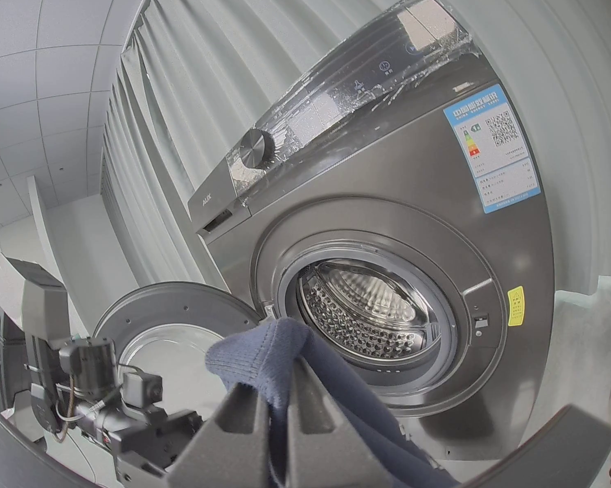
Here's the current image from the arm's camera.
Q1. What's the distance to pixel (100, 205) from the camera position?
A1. 2979 millimetres

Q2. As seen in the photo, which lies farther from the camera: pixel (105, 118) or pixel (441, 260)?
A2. pixel (105, 118)

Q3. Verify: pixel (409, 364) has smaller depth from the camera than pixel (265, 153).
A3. no

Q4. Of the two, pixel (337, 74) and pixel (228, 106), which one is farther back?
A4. pixel (228, 106)

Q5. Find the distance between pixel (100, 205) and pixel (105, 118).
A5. 2114 millimetres

